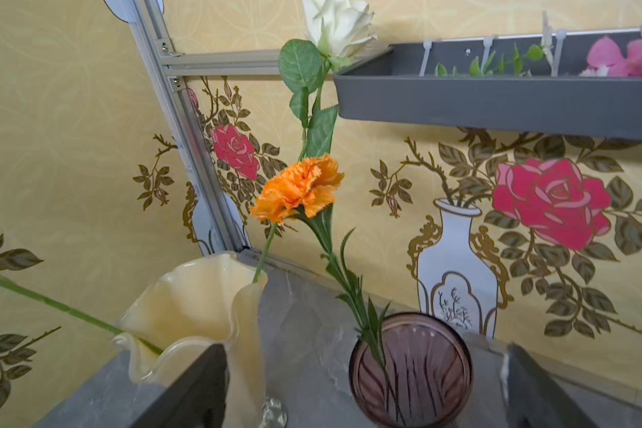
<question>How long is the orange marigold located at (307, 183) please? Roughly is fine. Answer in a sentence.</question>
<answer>It's 7 centimeters long.</answer>
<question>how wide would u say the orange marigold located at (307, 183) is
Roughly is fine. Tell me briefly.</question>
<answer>4 centimeters or so.</answer>
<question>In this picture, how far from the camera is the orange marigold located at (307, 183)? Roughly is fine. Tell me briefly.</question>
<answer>26 centimeters, roughly.</answer>
